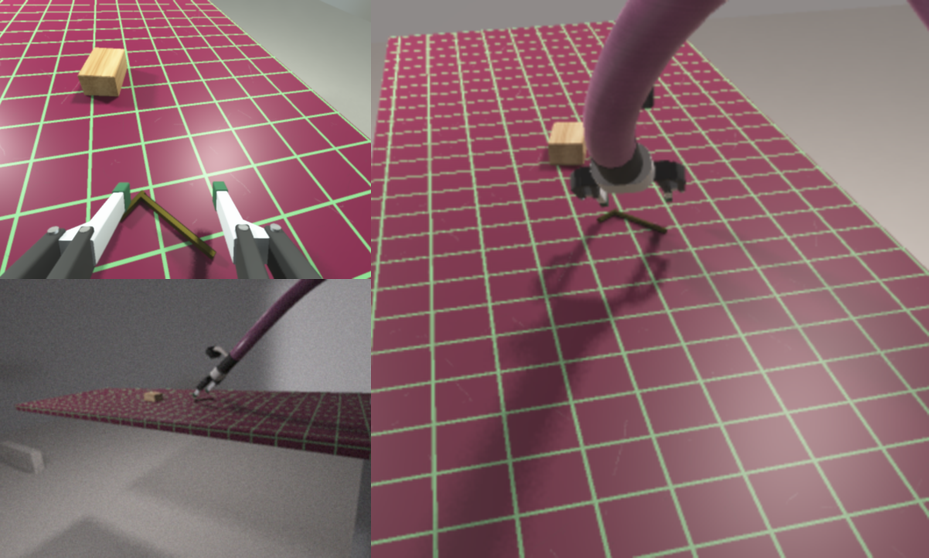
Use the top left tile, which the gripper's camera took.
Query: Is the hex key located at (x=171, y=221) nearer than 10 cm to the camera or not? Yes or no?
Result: No
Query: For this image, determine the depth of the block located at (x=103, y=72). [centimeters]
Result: 24.4 cm
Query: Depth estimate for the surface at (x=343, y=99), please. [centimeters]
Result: 196.3 cm
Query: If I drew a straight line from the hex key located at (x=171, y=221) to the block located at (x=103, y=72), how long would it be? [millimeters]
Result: 195 mm
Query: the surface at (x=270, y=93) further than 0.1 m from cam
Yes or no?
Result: Yes
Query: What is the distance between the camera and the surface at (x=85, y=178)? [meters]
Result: 0.180 m
